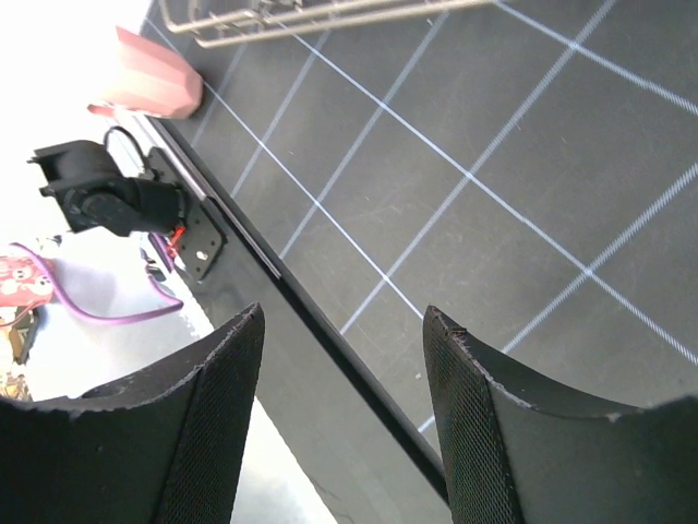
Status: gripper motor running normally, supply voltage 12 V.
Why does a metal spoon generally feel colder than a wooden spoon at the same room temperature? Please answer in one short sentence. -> Metal conducts heat away from the hand faster than wood does.
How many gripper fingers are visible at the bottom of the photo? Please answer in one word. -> Two
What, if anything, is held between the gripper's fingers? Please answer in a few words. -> Nothing; it is empty.
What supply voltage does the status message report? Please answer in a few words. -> 12 V
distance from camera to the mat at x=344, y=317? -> 0.39 m
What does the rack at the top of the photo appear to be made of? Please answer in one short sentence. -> The rack appears to be made of metal wire.
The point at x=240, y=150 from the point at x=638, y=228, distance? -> 0.39 m
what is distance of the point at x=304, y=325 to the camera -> 0.42 m
